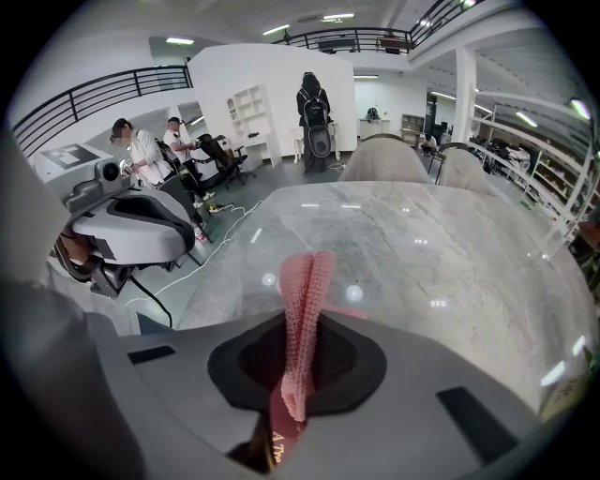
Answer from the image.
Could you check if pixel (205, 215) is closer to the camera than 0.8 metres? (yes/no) no
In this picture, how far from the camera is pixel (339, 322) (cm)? 7.2 centimetres.
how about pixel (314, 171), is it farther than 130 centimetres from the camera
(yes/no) yes
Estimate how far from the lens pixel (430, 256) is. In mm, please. Close to 161 millimetres.
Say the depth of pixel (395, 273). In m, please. About 0.158 metres from the camera.
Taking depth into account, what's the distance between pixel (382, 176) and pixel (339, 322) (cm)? Approximately 63.2 centimetres.
